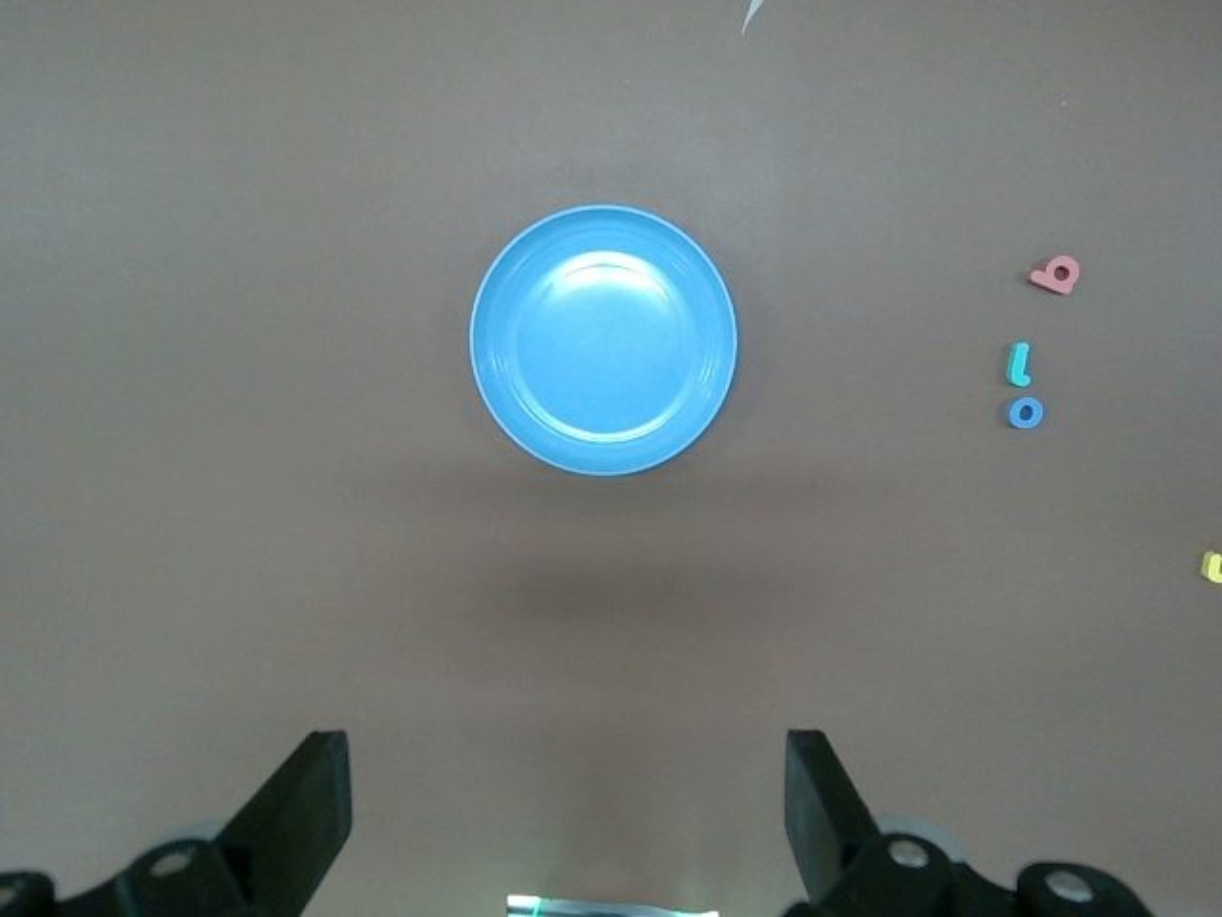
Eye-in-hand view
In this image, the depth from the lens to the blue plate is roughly 0.562m.
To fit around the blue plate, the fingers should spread 0.197m.
